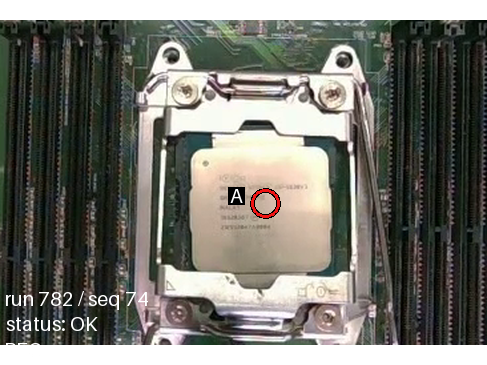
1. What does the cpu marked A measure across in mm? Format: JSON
{"value_mm": 44}
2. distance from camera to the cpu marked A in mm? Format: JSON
{"value_mm": 163}
